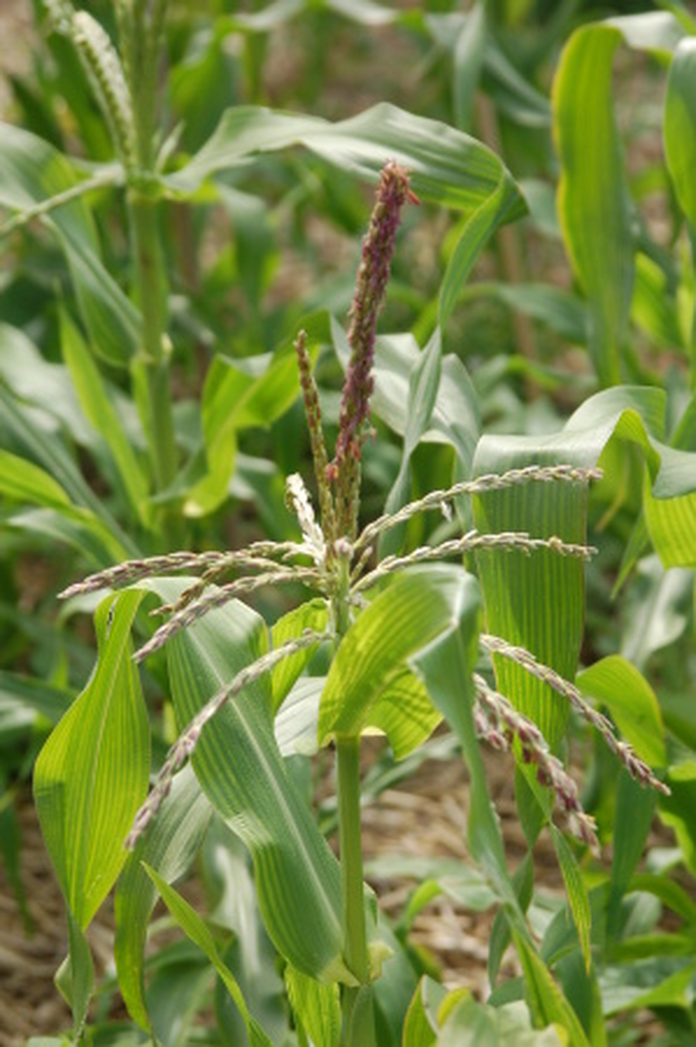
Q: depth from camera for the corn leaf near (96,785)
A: Roughly 149 cm.
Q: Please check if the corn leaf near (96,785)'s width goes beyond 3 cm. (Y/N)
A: Y.
